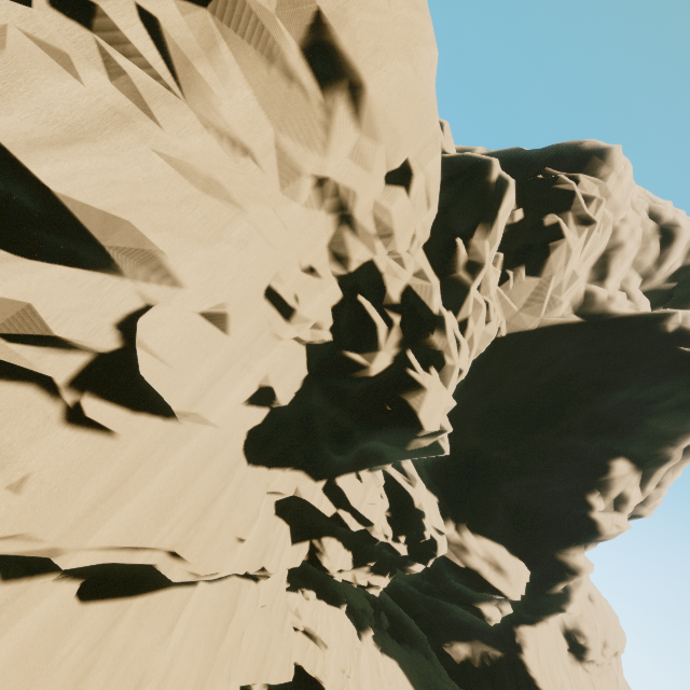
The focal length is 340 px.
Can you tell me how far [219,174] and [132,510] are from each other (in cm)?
665

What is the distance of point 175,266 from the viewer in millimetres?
5758

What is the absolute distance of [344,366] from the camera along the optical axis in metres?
11.1

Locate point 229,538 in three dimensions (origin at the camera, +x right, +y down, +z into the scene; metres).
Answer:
(-3.07, 5.13, 9.15)

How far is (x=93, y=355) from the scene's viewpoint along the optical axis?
19.2 feet

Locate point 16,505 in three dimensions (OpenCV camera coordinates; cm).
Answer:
(-530, 258, 557)

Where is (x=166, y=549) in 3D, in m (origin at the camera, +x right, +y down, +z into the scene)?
(-4.02, 4.60, 7.77)

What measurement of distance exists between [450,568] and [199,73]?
2791 centimetres

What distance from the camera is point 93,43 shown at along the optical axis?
14.1 feet

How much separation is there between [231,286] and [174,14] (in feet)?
13.4

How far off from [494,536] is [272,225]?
26.1m

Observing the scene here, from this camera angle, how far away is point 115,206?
455cm

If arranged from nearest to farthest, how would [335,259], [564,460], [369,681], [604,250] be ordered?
[335,259] < [369,681] < [604,250] < [564,460]

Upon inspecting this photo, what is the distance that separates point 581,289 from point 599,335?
323 cm

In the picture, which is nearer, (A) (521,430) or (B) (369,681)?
(B) (369,681)

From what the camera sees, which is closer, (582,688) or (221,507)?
(221,507)

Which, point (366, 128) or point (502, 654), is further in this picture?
point (502, 654)

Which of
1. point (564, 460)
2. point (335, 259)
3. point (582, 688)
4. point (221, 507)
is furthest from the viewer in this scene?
point (582, 688)

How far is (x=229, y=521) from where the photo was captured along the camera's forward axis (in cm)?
903

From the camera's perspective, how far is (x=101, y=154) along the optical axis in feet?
14.9

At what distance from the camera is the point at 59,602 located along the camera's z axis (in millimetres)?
6809

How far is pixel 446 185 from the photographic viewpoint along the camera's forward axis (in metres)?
12.8

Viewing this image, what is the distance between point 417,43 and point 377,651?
2927 centimetres
